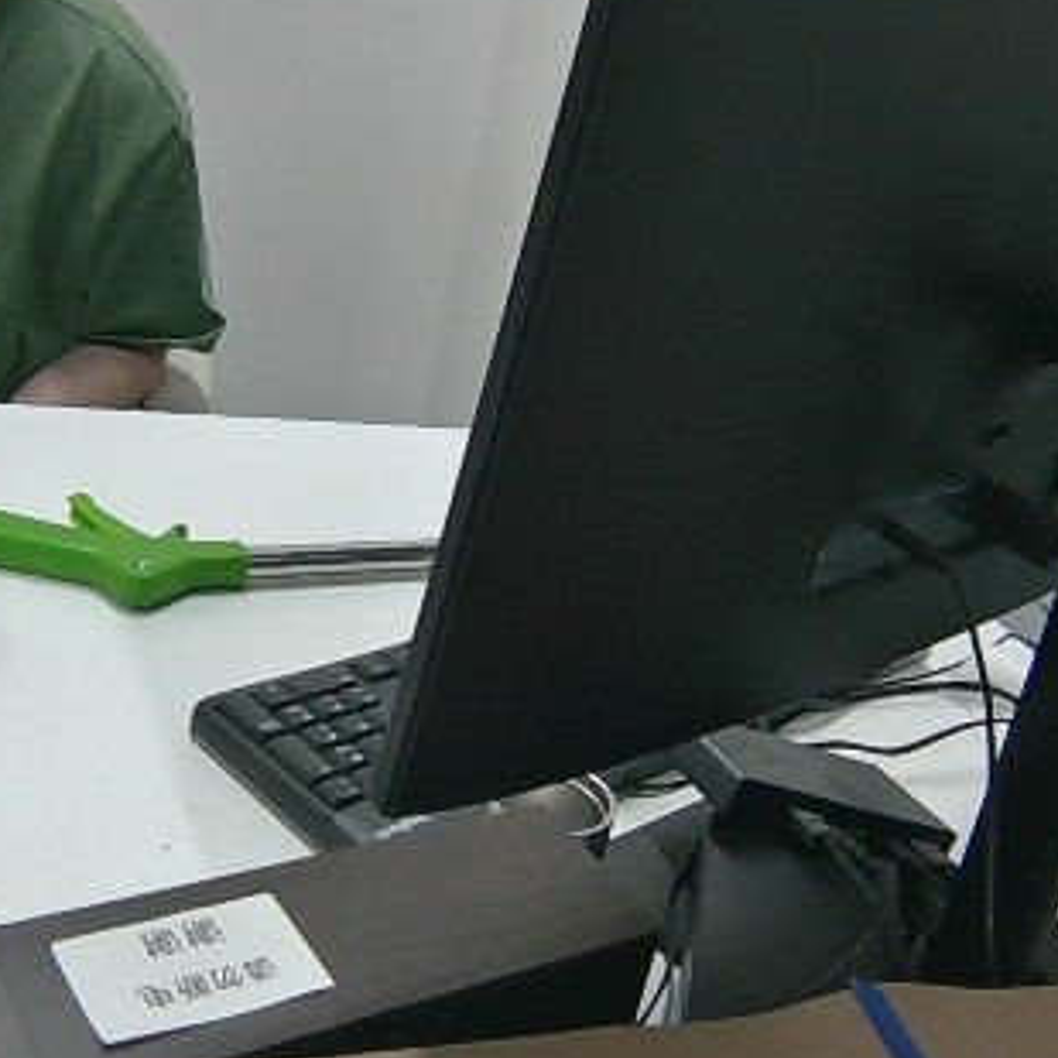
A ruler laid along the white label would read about 3.0 inches.
